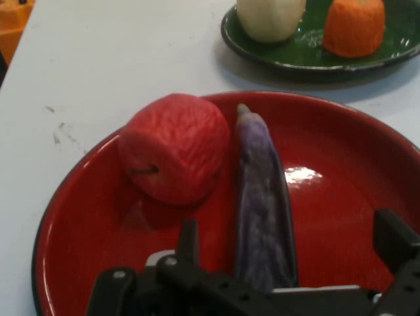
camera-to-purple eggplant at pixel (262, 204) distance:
22.9 centimeters
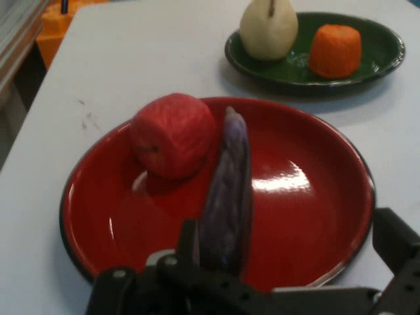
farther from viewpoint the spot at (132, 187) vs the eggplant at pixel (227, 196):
the spot at (132, 187)
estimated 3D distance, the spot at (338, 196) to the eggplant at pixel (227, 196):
9.6 centimeters
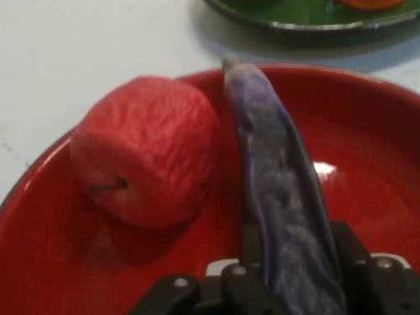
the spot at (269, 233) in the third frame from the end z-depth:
21.3 centimeters
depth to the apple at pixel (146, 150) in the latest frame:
22.9 centimeters
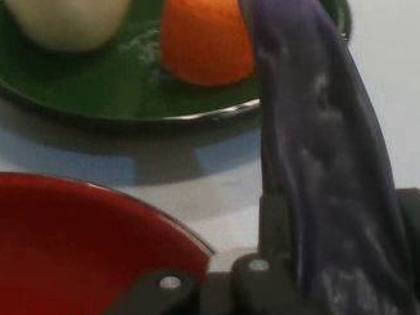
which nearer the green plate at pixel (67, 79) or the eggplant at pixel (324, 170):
the eggplant
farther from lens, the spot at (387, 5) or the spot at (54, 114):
the spot at (387, 5)
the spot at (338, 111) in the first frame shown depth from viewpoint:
29.5 centimeters
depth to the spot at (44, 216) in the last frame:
33.0 centimeters
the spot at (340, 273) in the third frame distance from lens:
16.0 centimeters
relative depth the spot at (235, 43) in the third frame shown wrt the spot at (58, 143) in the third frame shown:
12.3 centimeters
